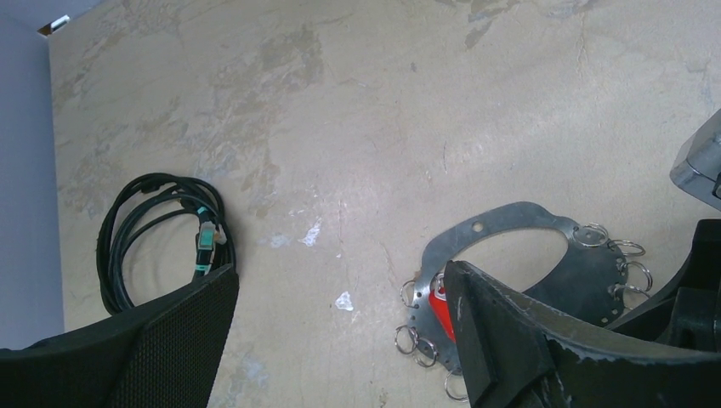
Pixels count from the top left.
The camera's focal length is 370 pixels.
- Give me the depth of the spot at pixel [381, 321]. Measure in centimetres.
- Roughly 31.6 centimetres from the viewpoint.
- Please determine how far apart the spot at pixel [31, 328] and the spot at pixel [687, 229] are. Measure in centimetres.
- Estimated: 63.6 centimetres.
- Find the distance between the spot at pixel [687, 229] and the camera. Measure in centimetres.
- Looks like 26.6 centimetres.
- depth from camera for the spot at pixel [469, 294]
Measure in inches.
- The spot at pixel [469, 294] sits about 4.8 inches away.
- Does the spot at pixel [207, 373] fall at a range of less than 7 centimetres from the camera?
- No.
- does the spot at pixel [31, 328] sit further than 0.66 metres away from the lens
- No.
